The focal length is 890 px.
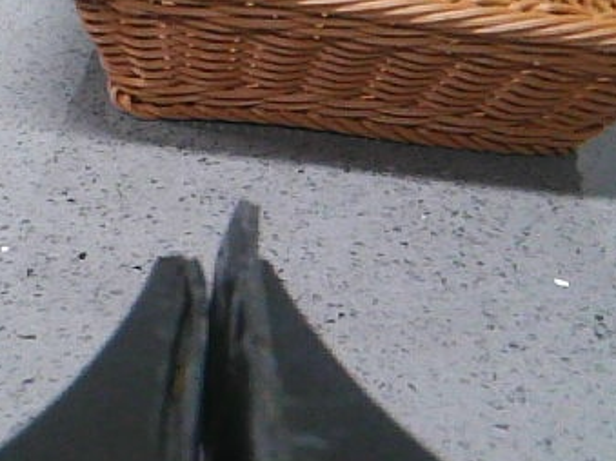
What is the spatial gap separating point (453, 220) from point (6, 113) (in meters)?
0.155

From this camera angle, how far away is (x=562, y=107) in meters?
0.308

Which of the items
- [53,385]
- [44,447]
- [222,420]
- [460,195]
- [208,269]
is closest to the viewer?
[44,447]

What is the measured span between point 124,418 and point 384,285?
18.0cm

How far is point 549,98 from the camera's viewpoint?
0.302 meters

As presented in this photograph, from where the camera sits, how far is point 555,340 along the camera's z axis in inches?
9.79

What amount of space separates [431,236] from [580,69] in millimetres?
71

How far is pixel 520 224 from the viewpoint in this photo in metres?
0.296

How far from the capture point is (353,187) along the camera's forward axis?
29.7 centimetres

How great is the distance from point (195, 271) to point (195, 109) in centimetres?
19.7

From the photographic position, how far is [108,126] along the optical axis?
0.997 ft

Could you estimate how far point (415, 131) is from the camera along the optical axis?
0.321 metres

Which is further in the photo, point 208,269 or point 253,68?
point 253,68

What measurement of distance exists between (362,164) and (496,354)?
95 millimetres

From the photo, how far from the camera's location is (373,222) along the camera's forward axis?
0.282 meters

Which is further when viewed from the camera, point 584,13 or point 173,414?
point 584,13

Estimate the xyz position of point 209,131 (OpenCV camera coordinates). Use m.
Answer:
(-0.035, -0.035, 0.313)

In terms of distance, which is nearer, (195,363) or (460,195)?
(195,363)

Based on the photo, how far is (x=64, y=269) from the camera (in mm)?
237

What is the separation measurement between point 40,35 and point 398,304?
0.660ft

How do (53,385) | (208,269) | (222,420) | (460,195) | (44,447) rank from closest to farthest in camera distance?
(44,447) → (222,420) → (53,385) → (208,269) → (460,195)

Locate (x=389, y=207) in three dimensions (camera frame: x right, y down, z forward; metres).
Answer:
(0.026, -0.007, 0.291)

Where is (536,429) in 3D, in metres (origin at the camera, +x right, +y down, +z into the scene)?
(0.052, 0.045, 0.220)
